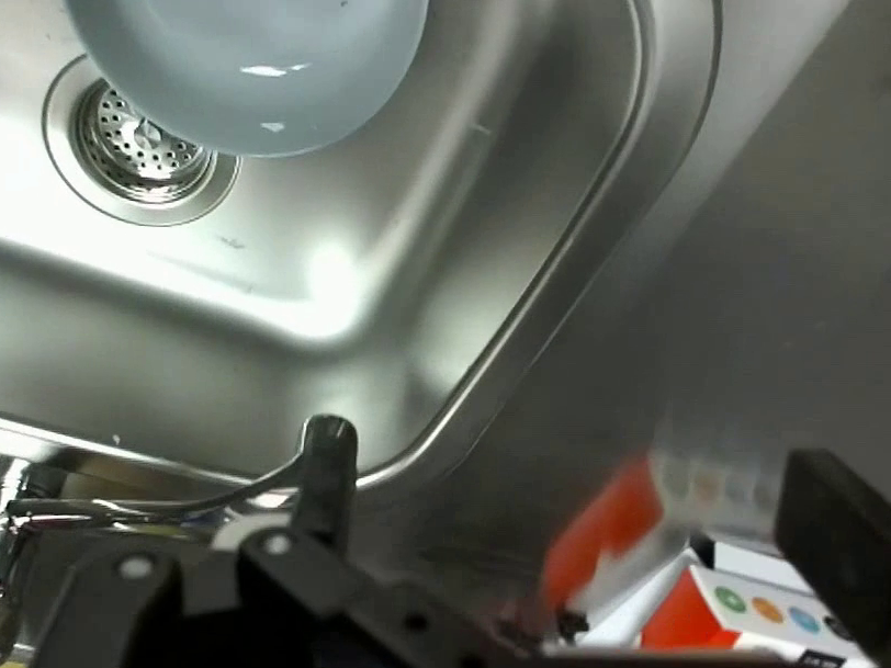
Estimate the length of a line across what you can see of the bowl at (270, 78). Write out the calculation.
Physical span ≈ 16.8 cm
Opposite edges: (105, 78), (403, 78)
Span in pixels = 403 − 105 = 298 px
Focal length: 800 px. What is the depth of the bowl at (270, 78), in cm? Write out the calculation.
Distance = focal length × physical span ÷ span in pixels = 800 × 16.8 ÷ 298 = 45.1 cm
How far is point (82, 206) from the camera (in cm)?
55.0
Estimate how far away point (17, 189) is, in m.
0.536
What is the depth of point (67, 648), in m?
0.093
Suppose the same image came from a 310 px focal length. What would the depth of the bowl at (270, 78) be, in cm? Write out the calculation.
Distance = focal length × physical span ÷ span in pixels = 310 × 16.8 ÷ 298 = 17.5 cm
